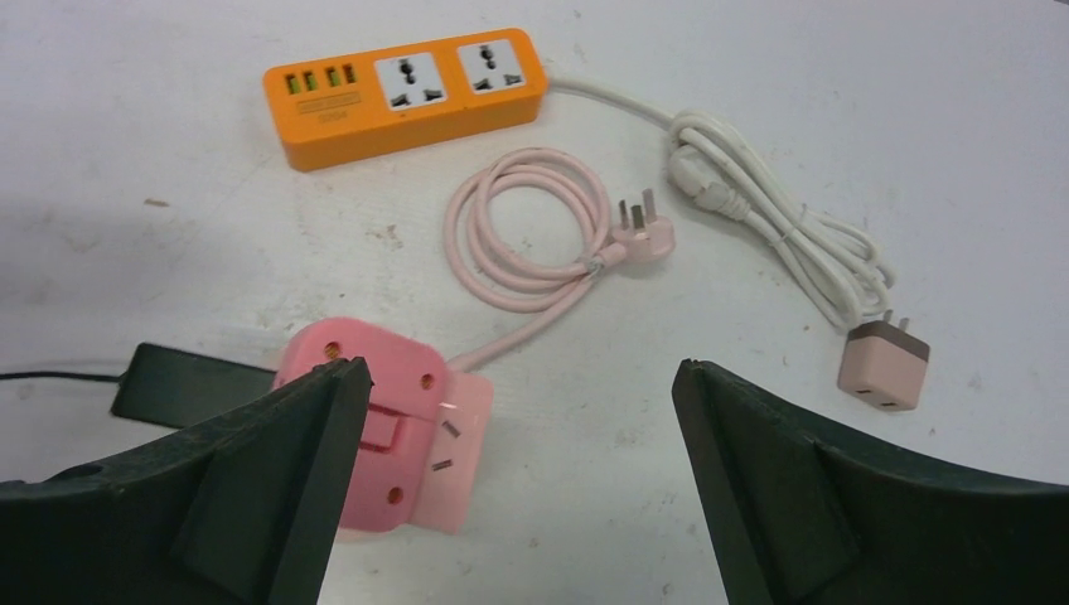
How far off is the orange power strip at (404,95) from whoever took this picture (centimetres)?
31.0 centimetres.

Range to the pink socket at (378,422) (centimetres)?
19.1 centimetres.

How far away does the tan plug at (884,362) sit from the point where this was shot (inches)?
13.1 inches.

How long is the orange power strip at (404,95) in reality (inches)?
6.1 inches.

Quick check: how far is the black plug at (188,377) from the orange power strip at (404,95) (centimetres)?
18.7 centimetres.

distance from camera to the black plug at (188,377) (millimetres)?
210 millimetres.

